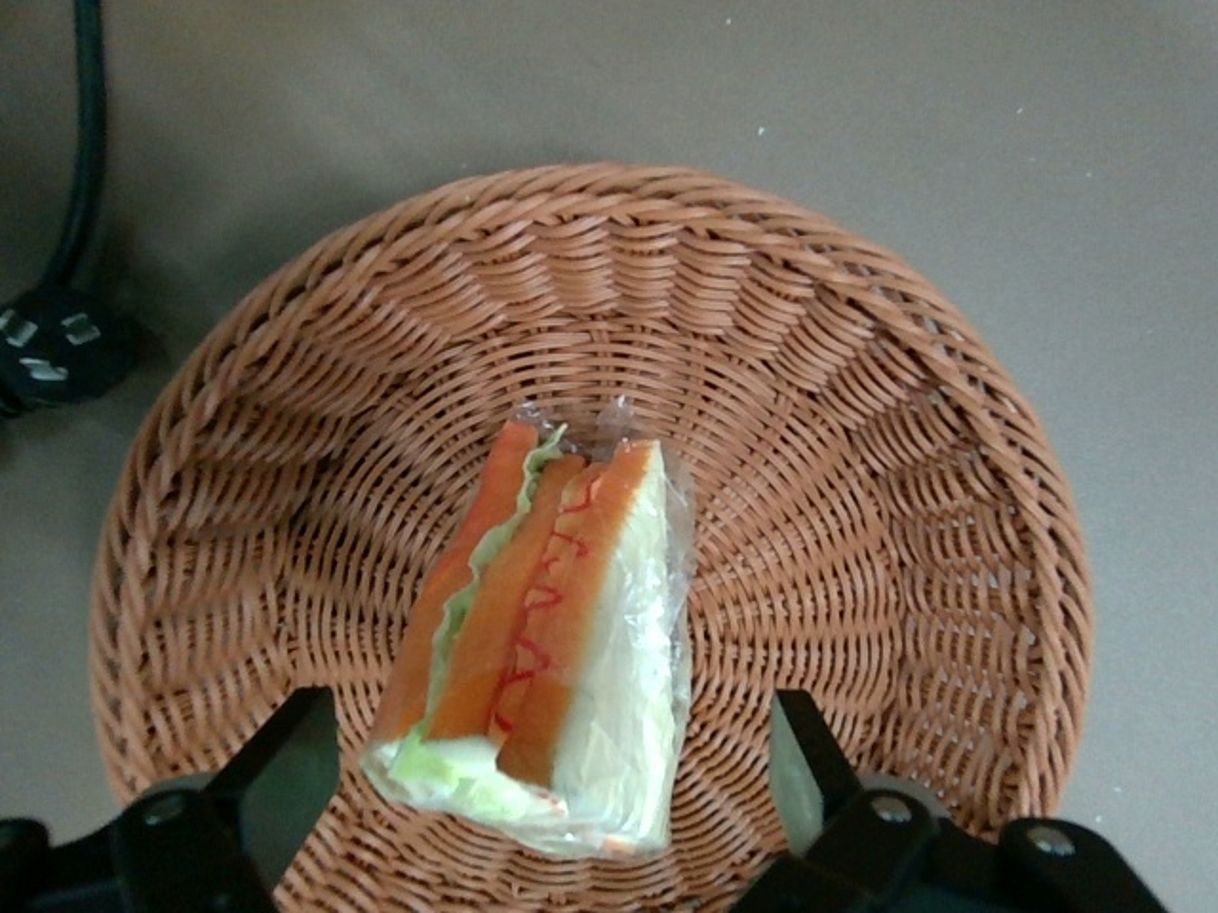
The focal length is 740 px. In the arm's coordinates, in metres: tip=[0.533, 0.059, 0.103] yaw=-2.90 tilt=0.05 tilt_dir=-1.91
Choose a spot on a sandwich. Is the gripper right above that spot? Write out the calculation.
Sandwich: at (543, 638)
Spot straight below the gripper: (559, 702)
Offset right in the picture ≈ -0.002 m
Offset up in the picture ≈ 0.018 m
Picture right, in the arm's axes = (cos(yaw), sin(yaw)) = (cos(-2.90), sin(-2.90)) = (-0.971, -0.239)
Picture up, in the arm's axes = (-sin(yaw), cos(yaw)) = (0.239, -0.971)
Move = offset right · picture right + offset up · picture up = -0.002 · (-0.971, -0.239) + 0.018 · (0.239, -0.971) = (0.006, -0.017) m
New position = tip + move = (0.533, 0.059) + (0.006, -0.017) = (0.539, 0.042) m
Length of the move = √(0.006² + (-0.017)²) = 0.018 m
Lined up (within 0.02 m)? 0.018 < 0.02, so yes
